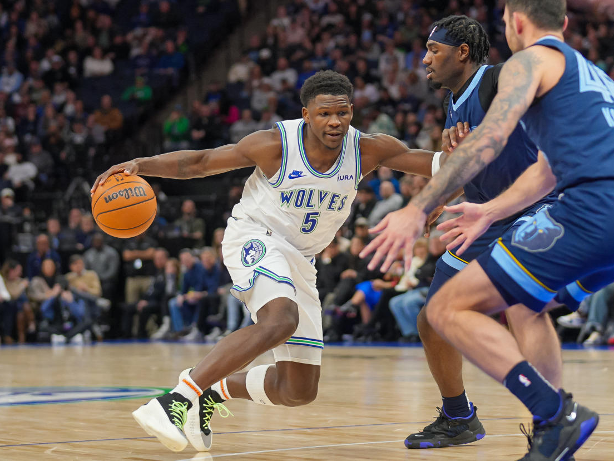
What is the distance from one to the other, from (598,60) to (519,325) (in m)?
10.6

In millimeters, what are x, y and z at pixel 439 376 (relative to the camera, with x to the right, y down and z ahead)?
(675, 740, 4588)

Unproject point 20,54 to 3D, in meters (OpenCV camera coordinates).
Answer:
(-6.80, -4.19, 21.40)

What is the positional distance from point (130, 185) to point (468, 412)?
218 centimetres

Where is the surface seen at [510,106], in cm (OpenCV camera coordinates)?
(72, -44, 319)

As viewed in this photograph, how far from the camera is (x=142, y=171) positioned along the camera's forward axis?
189 inches

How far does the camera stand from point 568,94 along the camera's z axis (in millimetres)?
3269

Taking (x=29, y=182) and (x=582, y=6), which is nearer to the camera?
(x=582, y=6)

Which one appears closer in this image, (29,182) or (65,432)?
(65,432)

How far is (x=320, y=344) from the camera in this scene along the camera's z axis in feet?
15.7

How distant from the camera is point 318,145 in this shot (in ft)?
15.8

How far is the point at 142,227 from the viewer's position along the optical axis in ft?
16.8

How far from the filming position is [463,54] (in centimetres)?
455

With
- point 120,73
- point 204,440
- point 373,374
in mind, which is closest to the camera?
point 204,440

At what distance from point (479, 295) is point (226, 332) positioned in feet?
37.7

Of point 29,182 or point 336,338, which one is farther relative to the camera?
point 29,182

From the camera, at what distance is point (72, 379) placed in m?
8.08

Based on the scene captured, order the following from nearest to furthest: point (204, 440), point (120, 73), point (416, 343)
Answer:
point (204, 440) < point (416, 343) < point (120, 73)

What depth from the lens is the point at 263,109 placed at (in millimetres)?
17685

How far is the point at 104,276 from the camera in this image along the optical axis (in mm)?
15442

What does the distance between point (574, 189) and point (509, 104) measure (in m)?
0.39

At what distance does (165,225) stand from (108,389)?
913 cm

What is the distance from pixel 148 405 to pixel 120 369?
5198 mm
